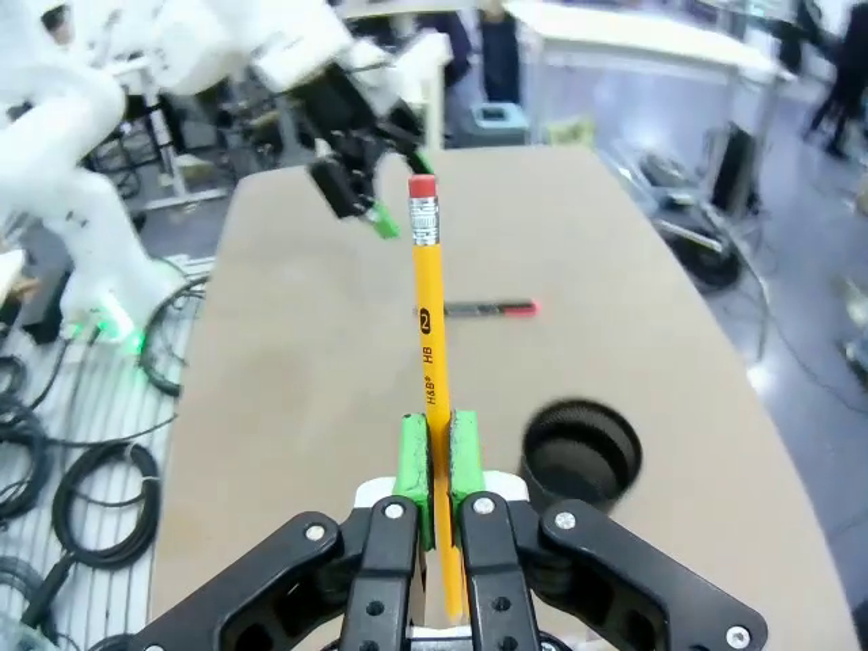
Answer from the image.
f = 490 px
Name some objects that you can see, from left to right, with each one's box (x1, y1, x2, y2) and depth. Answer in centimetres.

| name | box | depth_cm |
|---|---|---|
| black pen | [445, 300, 538, 317] | 52.1 |
| light blue box | [461, 103, 529, 146] | 179.8 |
| white table | [505, 0, 792, 140] | 145.8 |

